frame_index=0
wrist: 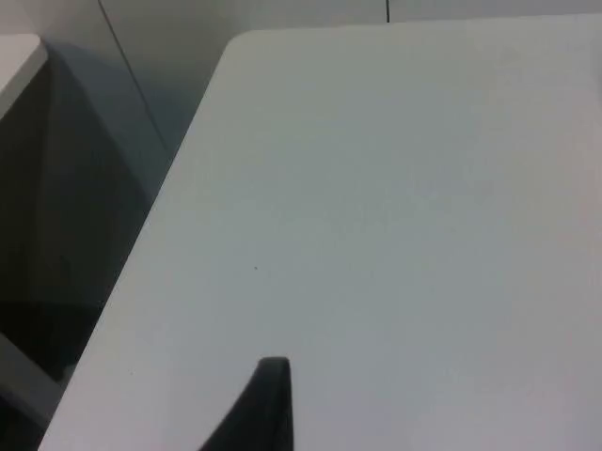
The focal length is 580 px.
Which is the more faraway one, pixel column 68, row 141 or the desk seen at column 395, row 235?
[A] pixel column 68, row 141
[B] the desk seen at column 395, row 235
A
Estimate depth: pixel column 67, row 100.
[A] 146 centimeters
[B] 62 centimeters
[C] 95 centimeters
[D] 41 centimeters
C
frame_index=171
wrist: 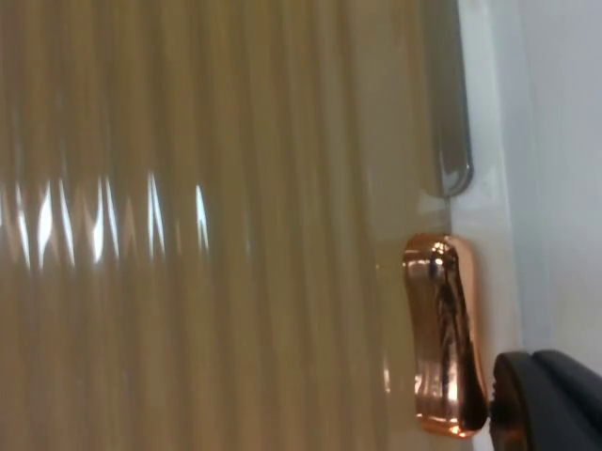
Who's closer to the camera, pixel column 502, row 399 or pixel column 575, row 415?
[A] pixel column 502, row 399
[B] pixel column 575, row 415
B
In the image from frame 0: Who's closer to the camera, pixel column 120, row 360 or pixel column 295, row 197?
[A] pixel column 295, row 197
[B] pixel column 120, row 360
B
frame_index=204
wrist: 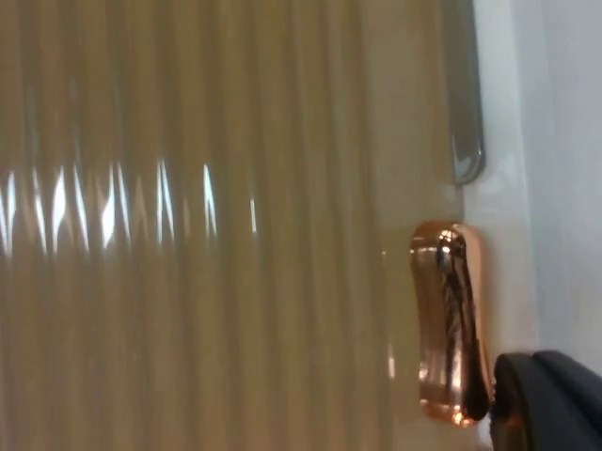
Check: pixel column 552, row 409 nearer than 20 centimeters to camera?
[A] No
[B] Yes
B
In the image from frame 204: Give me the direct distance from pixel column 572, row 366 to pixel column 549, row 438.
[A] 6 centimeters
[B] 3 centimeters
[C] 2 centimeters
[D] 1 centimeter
B
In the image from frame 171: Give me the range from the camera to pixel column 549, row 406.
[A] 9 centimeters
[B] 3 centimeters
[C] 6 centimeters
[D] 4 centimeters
A
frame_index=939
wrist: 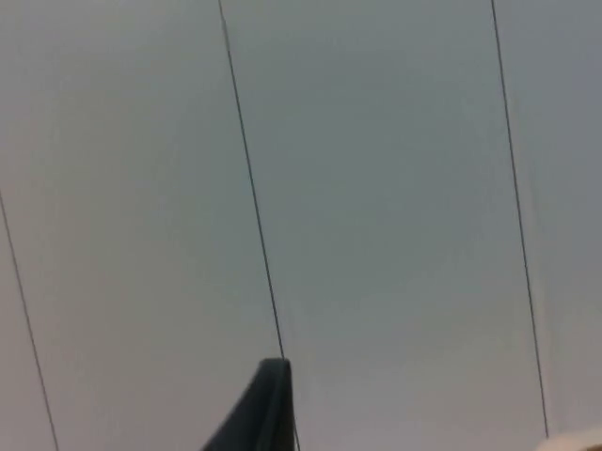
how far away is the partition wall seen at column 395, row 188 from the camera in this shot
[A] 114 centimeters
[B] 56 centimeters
B
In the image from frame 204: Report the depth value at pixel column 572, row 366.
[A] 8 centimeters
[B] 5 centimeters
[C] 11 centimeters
C
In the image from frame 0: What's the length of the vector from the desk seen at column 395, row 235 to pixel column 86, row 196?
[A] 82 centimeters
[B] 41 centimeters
A
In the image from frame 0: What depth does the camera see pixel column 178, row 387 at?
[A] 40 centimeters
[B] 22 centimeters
A
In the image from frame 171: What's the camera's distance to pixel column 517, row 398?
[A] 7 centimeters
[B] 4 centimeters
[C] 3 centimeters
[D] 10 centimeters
D
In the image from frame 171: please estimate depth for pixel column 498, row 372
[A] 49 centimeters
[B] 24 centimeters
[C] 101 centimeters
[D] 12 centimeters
D
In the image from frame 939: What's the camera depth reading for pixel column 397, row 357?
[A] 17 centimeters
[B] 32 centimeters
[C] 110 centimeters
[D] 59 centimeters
D
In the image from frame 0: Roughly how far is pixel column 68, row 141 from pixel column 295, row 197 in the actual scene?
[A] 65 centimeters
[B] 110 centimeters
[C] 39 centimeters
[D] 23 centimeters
A
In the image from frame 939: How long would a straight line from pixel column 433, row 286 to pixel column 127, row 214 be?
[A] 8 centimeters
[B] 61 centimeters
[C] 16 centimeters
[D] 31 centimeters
D
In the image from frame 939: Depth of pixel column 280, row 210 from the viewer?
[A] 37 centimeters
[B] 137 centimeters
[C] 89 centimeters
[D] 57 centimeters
D
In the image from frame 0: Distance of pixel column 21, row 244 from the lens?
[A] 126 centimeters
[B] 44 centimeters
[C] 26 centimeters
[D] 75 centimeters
A
